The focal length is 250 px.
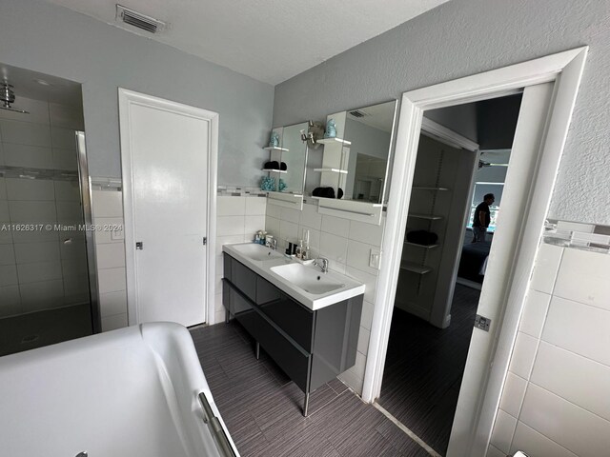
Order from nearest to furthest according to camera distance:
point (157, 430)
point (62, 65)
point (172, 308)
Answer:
point (157, 430), point (62, 65), point (172, 308)

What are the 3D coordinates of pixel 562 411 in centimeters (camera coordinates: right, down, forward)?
(106, 76, 103)

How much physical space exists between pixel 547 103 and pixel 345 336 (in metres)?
1.62

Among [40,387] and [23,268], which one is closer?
[40,387]

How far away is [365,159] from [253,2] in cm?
113

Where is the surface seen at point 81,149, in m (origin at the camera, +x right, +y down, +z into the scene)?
(-1.61, -0.57, 1.80)

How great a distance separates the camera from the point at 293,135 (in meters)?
2.34

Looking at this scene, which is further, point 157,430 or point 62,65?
point 62,65

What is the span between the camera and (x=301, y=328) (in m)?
1.60

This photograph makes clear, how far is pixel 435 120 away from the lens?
6.63 feet

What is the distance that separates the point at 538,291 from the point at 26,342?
3.67m

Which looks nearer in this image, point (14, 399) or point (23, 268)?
point (14, 399)

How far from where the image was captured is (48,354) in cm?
112

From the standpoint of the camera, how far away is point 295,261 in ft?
7.15

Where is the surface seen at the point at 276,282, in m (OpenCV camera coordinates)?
(-0.20, 0.38, 1.79)

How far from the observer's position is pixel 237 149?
8.09 feet

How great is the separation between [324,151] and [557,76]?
1384 mm

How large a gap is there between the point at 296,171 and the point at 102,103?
153 centimetres

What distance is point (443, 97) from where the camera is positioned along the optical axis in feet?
4.35

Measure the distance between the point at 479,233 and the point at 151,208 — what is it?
533cm

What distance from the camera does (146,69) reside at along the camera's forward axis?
1913 millimetres

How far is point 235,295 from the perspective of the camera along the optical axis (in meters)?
2.39

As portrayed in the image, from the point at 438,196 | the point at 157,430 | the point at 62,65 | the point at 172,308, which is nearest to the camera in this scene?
the point at 157,430
